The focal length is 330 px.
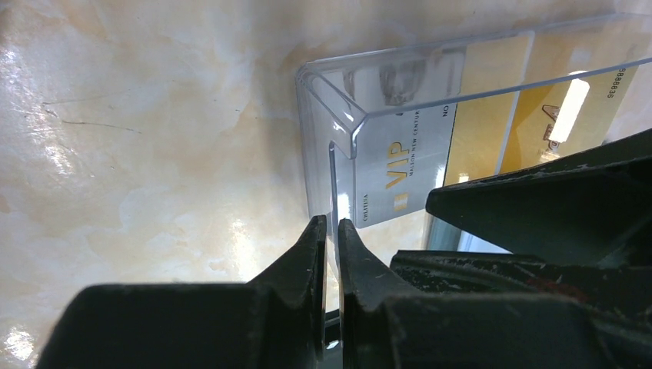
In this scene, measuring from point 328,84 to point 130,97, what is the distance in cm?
7.4

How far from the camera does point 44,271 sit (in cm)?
14.5

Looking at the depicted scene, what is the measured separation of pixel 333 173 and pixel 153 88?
7.7cm

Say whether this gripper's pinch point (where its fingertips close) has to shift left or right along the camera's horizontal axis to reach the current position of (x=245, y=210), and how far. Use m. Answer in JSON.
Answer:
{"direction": "left", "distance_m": 0.043}

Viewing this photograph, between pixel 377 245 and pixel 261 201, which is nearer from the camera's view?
pixel 261 201

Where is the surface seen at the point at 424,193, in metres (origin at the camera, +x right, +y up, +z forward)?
(0.052, -0.005, 0.185)

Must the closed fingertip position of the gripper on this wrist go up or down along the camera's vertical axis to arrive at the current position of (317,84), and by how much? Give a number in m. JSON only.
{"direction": "up", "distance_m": 0.059}

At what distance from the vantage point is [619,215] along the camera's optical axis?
0.10 meters

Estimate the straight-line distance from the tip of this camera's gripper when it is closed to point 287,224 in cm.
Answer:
4.0

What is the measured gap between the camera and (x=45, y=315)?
157mm

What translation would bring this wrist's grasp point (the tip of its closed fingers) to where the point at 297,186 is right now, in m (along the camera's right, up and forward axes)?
(-0.017, 0.018, 0.021)

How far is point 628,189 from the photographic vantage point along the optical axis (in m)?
0.09

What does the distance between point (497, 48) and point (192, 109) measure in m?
0.14

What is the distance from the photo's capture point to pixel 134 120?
0.412 feet

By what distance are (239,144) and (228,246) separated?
59 mm

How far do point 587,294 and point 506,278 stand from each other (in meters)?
0.02

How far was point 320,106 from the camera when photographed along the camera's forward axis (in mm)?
131

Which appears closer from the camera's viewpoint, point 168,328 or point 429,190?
point 168,328

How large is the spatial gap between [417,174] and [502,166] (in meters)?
0.07

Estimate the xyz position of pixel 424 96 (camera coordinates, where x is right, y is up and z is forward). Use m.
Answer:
(0.042, 0.040, 0.149)

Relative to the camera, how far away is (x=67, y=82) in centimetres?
11.2

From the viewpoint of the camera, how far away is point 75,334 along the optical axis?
3.1cm

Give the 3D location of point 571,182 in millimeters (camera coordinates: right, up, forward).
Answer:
(73, 1, 99)

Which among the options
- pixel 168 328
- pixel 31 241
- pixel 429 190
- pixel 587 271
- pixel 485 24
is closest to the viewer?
pixel 168 328

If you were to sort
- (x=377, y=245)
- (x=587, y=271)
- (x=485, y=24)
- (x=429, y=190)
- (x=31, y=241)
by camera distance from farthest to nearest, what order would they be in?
(x=377, y=245) > (x=429, y=190) > (x=485, y=24) > (x=31, y=241) > (x=587, y=271)

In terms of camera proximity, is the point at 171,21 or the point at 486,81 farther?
the point at 486,81

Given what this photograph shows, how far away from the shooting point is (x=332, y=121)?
0.402 feet
